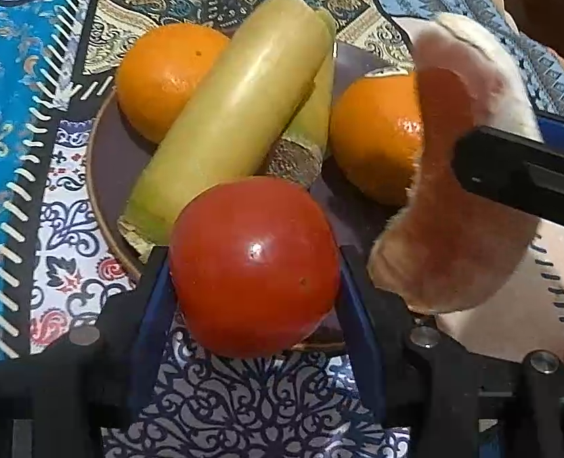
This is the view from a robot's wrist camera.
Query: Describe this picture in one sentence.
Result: A gripper's jaws are around a red tomato in front of a dark plate holding oranges and yellow-green stalk pieces, with a pinkish piece of fruit at the right and patterned cloth underneath.
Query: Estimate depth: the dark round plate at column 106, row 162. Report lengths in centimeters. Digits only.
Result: 17.1
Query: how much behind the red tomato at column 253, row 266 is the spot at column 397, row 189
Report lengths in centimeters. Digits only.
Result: 8.7
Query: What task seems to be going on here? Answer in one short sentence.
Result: The gripper seems to be picking up a tomato from a plate or placing it there.
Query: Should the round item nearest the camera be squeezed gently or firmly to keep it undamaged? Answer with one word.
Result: Gently
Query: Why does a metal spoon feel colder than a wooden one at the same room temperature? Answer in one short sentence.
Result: Metal conducts heat away from your hand faster than wood does.
